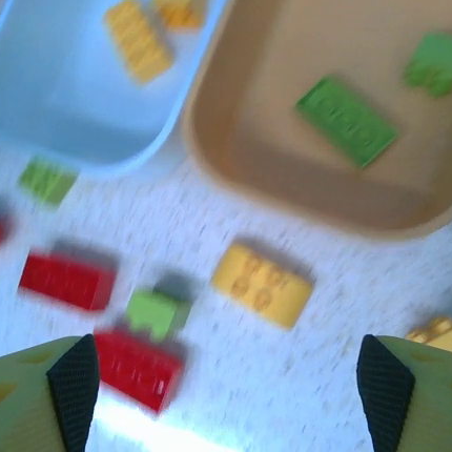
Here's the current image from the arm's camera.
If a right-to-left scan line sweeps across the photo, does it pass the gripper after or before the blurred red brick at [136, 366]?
before

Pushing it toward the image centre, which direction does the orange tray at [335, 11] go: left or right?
left

